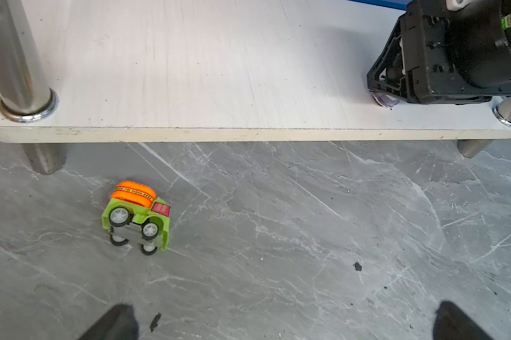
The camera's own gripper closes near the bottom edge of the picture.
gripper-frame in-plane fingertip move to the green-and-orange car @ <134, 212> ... left 0.103 metres / down 0.067 metres
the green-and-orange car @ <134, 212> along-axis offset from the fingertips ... 0.127 metres
